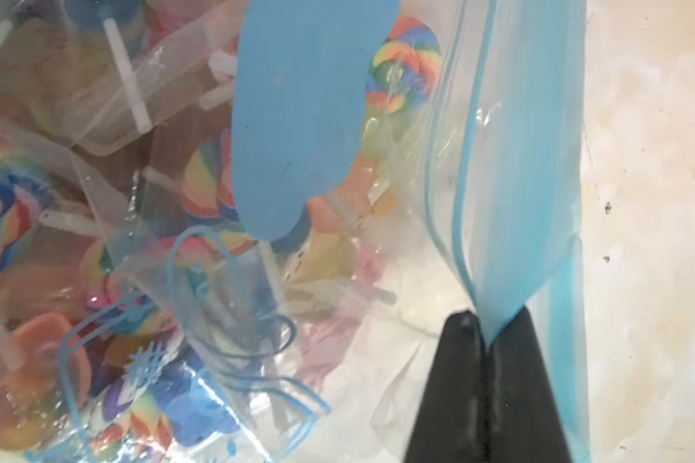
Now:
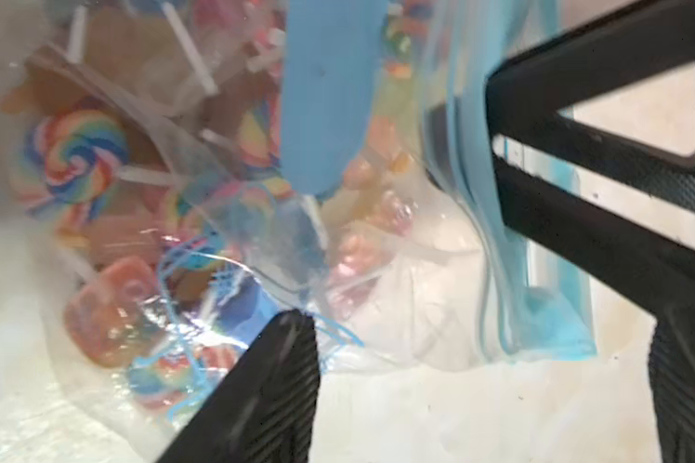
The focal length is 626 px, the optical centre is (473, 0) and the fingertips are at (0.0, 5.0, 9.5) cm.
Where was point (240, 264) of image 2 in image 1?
[174, 334]
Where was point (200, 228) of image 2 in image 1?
[127, 291]
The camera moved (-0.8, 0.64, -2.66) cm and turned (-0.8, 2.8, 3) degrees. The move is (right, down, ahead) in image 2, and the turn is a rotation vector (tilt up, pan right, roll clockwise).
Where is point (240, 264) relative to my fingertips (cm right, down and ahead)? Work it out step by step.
In image 1: (174, 334)
Lens distortion: small
Corrected for the turn = (174, 334) rotated by (0.8, -2.8, -3) degrees = (156, 347)
Parallax in x = 156 - 240 = -84 px
Pixels from centre = 156 - 473 = -317 px
Depth = (focal length * move right - pixels from centre * move ahead) / parallax = (626 * (-0.8) - (-317) * (-2.66)) / (-84) = (-500.8 - 843.22) / (-84) = -1344.02 / (-84) = 16.0 cm
Right of the camera ≈ -6.0 cm
Down from the camera ≈ 6.3 cm
From the fingertips = (right, down, depth) - fingertips = (-6.0, 6.3, 16.0) - (0.0, 5.0, 9.5) = (-6.0, 1.3, 6.5) cm
Between the fingers? no
